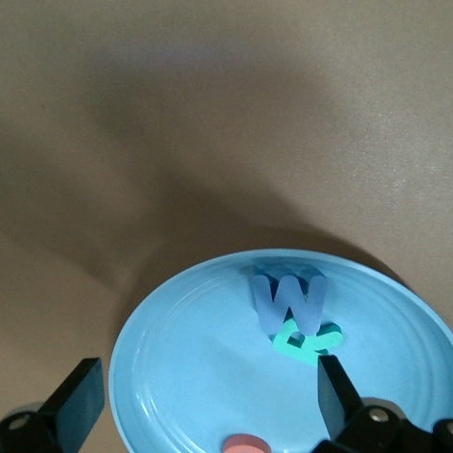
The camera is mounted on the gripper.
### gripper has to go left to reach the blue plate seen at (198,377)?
yes

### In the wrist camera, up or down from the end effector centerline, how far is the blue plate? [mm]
Jog 38 mm down.

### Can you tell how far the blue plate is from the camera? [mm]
Looks like 223 mm.

